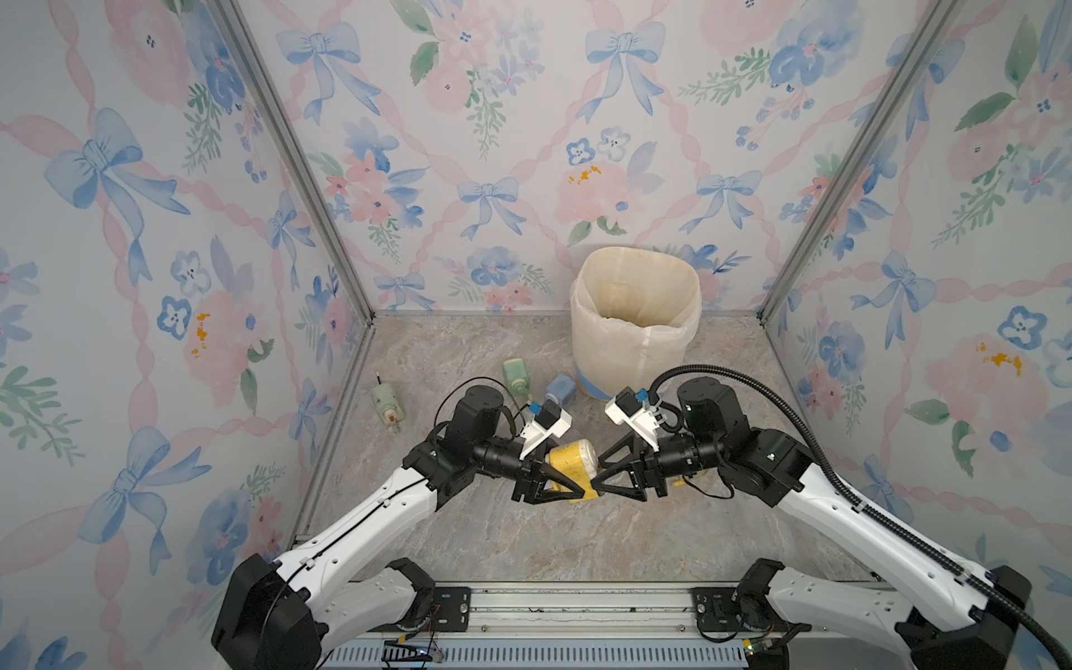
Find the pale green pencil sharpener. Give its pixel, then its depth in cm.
(388, 406), 94.3 cm
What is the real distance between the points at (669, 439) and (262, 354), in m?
0.758
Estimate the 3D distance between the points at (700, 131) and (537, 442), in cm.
74.0
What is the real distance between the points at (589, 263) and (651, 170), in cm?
25.4
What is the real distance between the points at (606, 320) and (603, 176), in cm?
37.2
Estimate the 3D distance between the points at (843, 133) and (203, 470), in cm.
134.8
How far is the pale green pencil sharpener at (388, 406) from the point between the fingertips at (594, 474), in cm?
53.0
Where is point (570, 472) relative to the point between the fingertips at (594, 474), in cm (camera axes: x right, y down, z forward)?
-3.7, -1.0, -2.5
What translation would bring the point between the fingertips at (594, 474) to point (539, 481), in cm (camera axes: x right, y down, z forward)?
-8.3, 0.0, -3.7
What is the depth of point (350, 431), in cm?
99.3
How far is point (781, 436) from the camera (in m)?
0.520
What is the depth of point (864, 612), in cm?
51.3
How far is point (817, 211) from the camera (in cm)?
99.7
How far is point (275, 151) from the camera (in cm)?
85.7
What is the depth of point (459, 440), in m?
0.592
